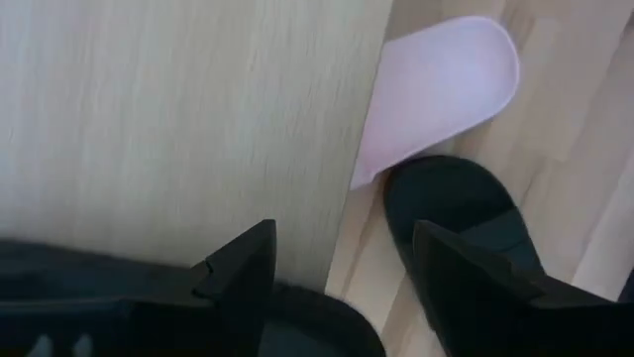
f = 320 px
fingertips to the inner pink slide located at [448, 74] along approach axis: 15.1 centimeters
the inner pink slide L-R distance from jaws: 8.4 centimeters right
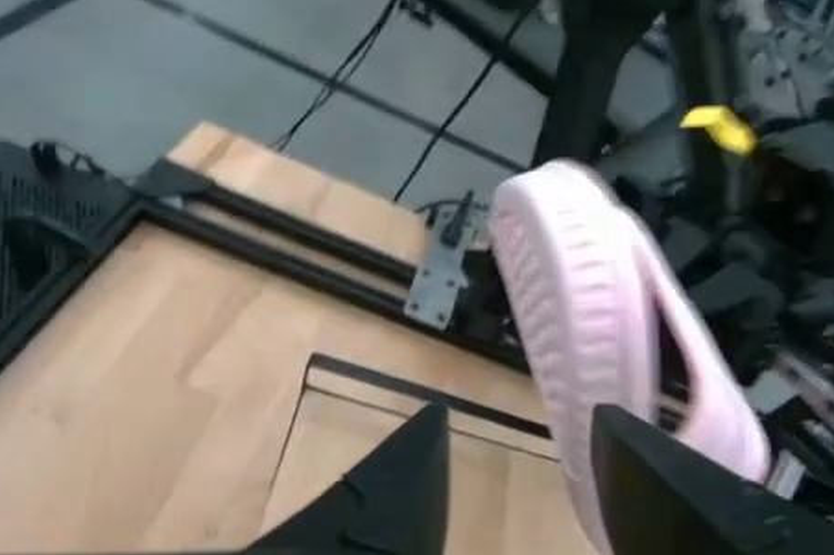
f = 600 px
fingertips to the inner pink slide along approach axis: 5.3 centimeters
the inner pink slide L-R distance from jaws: 2.0 centimeters right
